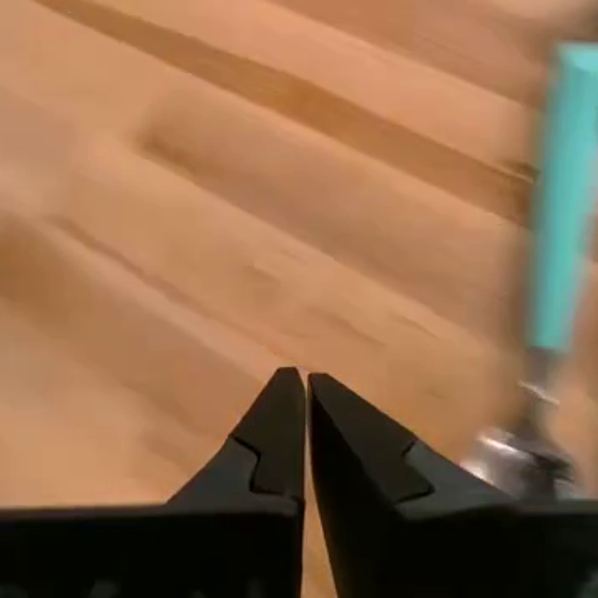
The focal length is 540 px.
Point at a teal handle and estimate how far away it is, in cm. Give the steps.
Position in the image: (577, 127)
Endpoints: (551, 351), (587, 46)
Span in the image = sqrt((587 - 551)^2 + (351 - 46)^2) = 307 px
Physical span: about 10.9 cm
Depth = focal length * physical span / span in the image = 540 * 10.9 / 307 = 19.2 cm
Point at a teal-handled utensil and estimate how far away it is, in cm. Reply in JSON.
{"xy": [517, 459], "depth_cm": 18.4}
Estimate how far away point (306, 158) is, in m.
0.220
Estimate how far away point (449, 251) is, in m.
0.201
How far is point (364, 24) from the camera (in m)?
0.223
